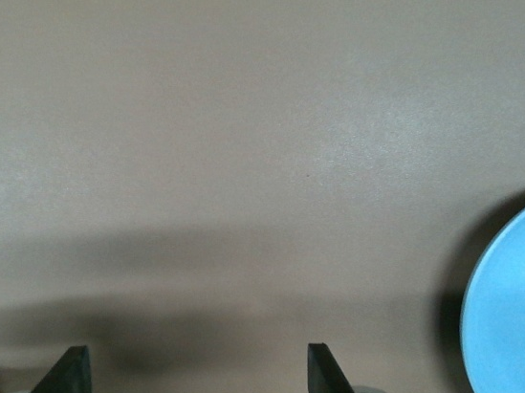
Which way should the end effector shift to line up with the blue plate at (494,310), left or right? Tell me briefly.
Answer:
Right, judging by the image.
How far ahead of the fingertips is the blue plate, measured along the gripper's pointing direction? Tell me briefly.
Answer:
About 2.9 inches.
